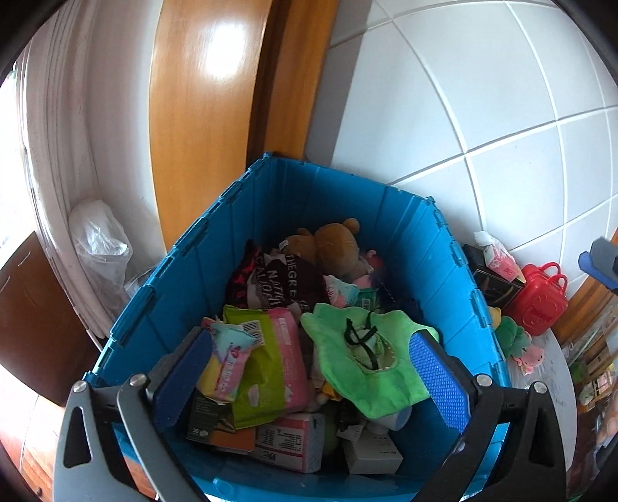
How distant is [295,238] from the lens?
0.528 m

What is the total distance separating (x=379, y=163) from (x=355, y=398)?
1.823ft

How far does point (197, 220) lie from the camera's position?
26.3 cm

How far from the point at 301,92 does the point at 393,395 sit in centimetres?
54.7

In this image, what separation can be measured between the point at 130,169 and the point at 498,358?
1.076m

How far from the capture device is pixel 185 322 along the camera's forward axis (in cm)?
24.1

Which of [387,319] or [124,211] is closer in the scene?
[387,319]

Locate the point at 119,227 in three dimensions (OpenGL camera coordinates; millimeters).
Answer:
(-679, 124, -652)

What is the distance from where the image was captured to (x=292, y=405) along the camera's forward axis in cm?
24.6

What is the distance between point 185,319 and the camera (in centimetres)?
24.0

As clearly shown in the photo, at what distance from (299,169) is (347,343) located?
378 millimetres

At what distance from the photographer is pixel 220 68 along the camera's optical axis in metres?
0.330

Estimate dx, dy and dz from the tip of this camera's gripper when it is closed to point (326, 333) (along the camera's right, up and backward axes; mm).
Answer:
(24, -55, -156)

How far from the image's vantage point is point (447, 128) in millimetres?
471

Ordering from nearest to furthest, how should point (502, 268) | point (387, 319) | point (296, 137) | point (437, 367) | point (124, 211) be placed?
point (437, 367) → point (387, 319) → point (296, 137) → point (502, 268) → point (124, 211)

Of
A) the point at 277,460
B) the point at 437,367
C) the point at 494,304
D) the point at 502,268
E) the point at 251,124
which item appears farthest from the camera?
the point at 494,304

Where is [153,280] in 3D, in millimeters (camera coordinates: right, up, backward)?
(-142, -17, -185)

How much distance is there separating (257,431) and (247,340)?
0.139 meters

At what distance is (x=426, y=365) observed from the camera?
9.1 cm

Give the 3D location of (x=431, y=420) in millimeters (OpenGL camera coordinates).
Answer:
(176, -227, -250)

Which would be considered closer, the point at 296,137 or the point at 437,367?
the point at 437,367

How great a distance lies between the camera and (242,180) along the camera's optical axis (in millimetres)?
357

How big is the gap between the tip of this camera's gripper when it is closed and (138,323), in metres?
0.150

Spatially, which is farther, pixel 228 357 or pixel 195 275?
pixel 195 275

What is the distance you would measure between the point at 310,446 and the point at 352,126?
25.64 inches

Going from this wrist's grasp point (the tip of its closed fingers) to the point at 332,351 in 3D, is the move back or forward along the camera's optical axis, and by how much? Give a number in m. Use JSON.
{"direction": "forward", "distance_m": 0.135}

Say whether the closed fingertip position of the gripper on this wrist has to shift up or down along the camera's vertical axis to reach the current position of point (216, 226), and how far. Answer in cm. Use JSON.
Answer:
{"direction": "up", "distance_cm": 8.1}
